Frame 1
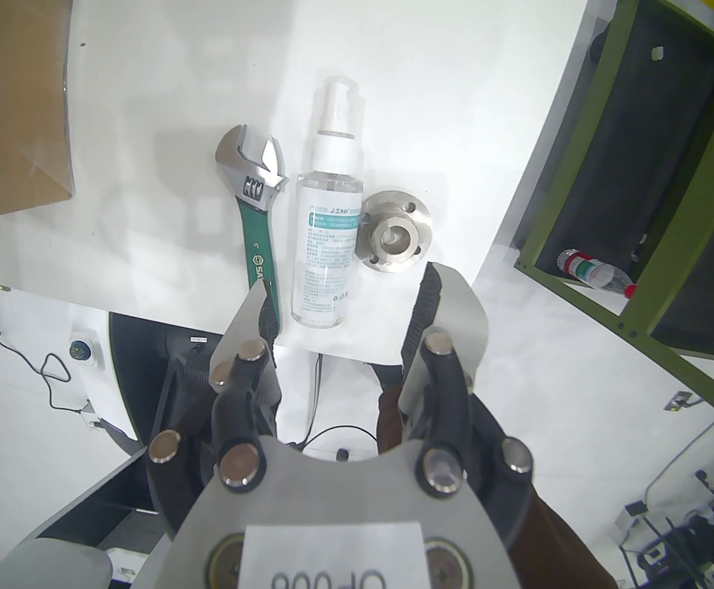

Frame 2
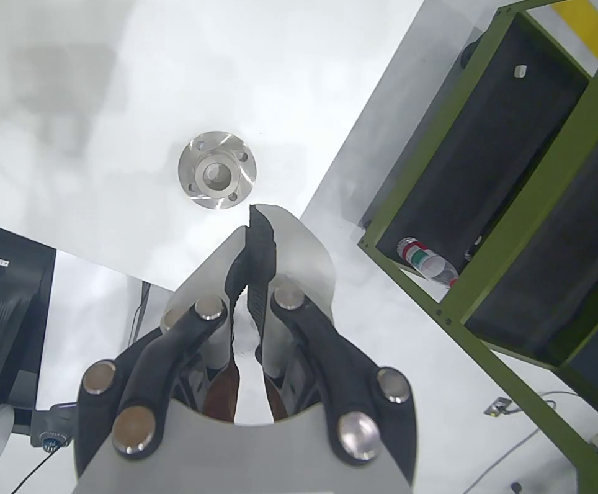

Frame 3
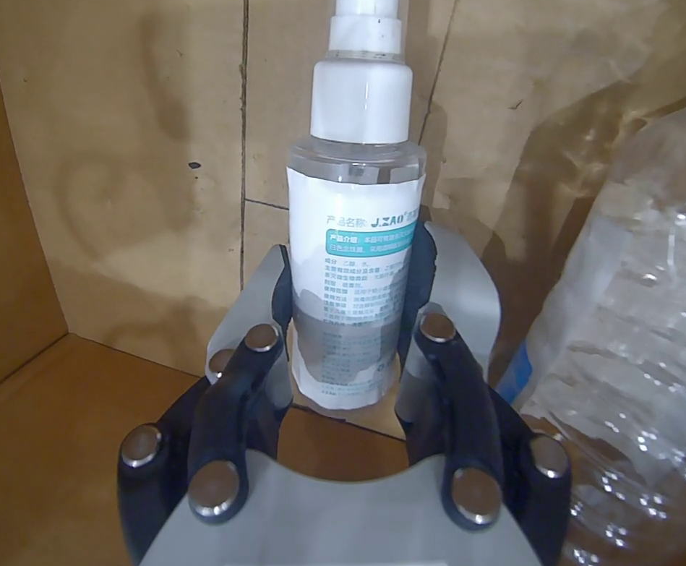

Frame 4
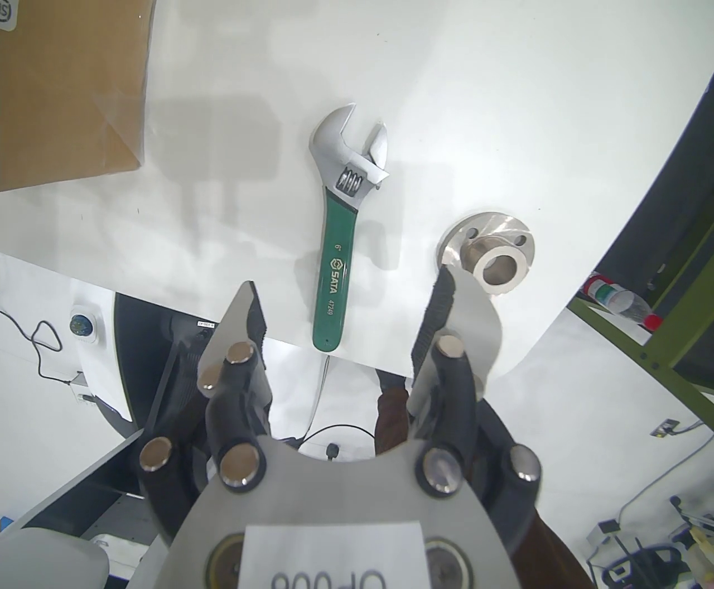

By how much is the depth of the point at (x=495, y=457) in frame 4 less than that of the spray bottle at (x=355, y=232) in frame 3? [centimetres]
3.1 centimeters

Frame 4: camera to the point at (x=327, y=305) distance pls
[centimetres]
17.9 centimeters

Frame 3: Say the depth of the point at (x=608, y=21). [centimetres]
8.1 centimeters

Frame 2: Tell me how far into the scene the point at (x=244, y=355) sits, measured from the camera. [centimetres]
107.7 centimeters

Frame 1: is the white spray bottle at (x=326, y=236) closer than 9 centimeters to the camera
No

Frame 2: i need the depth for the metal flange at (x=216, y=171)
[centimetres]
19.4 centimeters

